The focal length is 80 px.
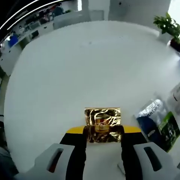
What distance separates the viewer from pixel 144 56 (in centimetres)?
25.0

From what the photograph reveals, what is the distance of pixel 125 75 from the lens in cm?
20.2

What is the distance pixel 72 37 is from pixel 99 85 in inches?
14.09

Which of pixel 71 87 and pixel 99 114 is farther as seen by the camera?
pixel 71 87

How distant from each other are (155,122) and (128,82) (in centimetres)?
12.5

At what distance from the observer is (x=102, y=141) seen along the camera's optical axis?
0.359ft

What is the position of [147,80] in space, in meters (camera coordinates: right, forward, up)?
(0.168, 0.189, 0.029)

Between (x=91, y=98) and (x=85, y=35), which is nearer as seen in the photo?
(x=91, y=98)

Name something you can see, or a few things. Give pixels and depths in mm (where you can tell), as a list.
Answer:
- potted green plant [170, 28]
- round white table [74, 71]: 221 mm
- crinkled gold foil sachet [103, 124]: 120 mm

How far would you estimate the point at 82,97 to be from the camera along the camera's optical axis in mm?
178

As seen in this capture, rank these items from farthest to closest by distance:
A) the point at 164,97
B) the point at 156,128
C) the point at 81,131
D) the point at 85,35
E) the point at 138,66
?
1. the point at 85,35
2. the point at 138,66
3. the point at 164,97
4. the point at 156,128
5. the point at 81,131

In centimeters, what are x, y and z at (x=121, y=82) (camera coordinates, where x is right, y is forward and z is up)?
(8.1, 19.1, 2.0)

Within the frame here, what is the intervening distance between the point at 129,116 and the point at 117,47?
0.27 meters

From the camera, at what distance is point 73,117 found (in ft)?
0.51

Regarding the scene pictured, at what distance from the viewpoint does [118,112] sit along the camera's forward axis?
0.13 metres

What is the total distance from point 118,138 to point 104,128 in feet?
0.09

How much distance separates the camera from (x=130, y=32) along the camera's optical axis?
0.41 m

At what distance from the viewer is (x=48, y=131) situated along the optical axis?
142 mm
